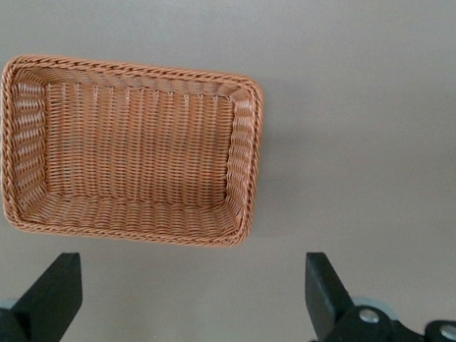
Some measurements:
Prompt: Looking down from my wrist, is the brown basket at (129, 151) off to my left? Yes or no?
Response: Yes

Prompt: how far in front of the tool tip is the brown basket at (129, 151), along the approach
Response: The brown basket at (129, 151) is 40.1cm ahead.

